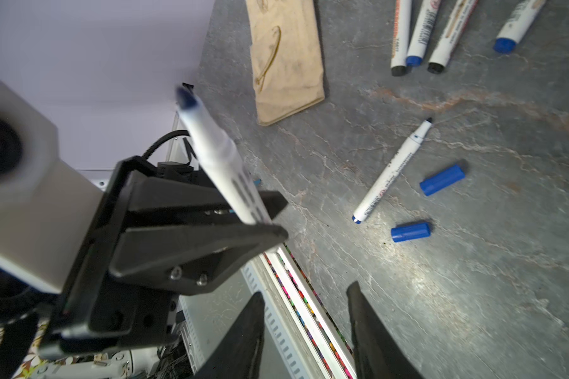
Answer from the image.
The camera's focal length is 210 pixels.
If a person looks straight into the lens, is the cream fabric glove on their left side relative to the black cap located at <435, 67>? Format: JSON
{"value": "no"}

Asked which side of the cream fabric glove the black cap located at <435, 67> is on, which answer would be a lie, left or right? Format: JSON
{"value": "left"}

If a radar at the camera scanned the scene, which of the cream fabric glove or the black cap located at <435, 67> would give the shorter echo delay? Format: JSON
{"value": "the black cap"}

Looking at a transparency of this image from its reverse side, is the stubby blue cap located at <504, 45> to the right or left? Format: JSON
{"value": "left"}

